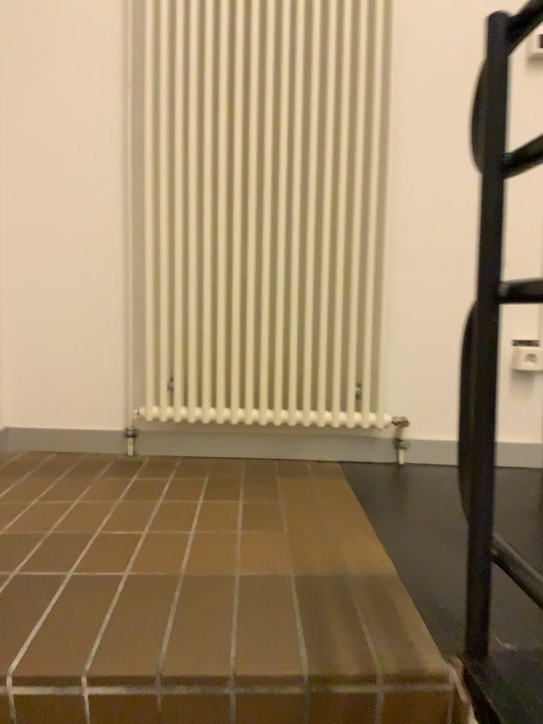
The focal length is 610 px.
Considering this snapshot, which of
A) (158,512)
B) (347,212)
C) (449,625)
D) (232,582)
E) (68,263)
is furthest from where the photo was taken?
(68,263)

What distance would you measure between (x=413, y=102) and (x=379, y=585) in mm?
1432

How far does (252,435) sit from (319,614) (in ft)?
3.40

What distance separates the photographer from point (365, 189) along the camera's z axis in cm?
185

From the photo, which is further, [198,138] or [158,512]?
[198,138]

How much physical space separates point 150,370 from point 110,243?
443 millimetres

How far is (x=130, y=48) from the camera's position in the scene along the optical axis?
1924 millimetres

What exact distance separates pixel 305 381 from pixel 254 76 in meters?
0.96

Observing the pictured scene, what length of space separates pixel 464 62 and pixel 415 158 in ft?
1.02

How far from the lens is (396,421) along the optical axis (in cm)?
188

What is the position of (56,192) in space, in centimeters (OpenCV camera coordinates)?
(-70, -53, 200)

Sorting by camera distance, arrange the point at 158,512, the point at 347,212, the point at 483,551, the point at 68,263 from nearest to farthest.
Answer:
the point at 483,551
the point at 158,512
the point at 347,212
the point at 68,263

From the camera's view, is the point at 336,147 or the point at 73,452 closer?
the point at 336,147

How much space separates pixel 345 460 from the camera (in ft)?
6.32

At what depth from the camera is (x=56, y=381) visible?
2055 millimetres

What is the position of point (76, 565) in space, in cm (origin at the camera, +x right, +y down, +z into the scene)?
(-37, 40, 116)

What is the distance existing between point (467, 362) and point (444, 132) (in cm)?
110

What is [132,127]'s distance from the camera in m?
1.94

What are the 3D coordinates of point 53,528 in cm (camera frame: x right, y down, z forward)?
(-48, 39, 134)

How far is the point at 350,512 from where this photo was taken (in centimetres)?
148

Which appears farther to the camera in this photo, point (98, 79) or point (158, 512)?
point (98, 79)

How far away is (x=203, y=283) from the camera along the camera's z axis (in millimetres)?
1915

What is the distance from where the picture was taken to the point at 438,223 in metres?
1.88
